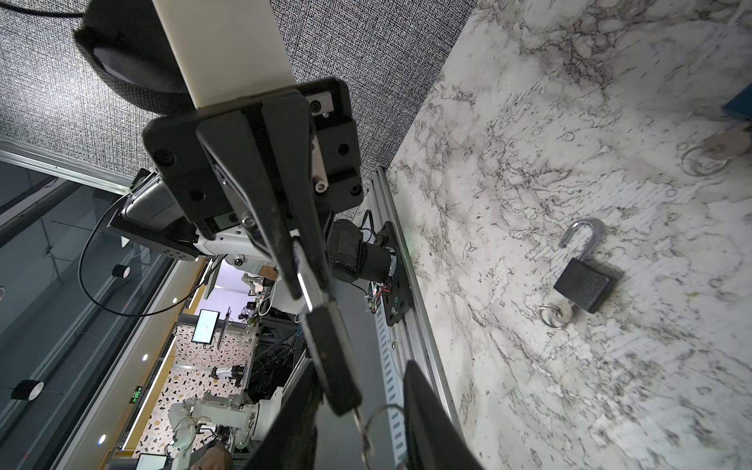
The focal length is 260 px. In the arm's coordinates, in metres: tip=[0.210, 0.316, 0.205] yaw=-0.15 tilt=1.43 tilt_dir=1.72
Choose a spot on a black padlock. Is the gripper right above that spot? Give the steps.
Black padlock: at (331, 357)
Going straight down, the gripper lands at: (646, 423)
Gap right in the image ≈ 0.019 m (measured in the arm's xy plane; from this camera angle, the point appears left of the landing spot)
Gap up in the image ≈ -0.004 m
Image right, in the arm's axes = (cos(yaw), sin(yaw)) = (cos(-0.15), sin(-0.15)) = (0.989, -0.149)
Image up, in the arm's axes = (-sin(yaw), cos(yaw)) = (0.149, 0.989)
Move = gap right × image right + gap up × image up = 0.019 × (0.989, -0.149) + (-0.004) × (0.149, 0.989) = (0.018, -0.007) m
Target = tip + move = (0.210, 0.316) + (0.018, -0.007) = (0.228, 0.309) m
Distance to move = √(0.018² + (-0.007)²) = 0.019 m
Lined up (within 0.02 m)? 0.019 < 0.02, so yes
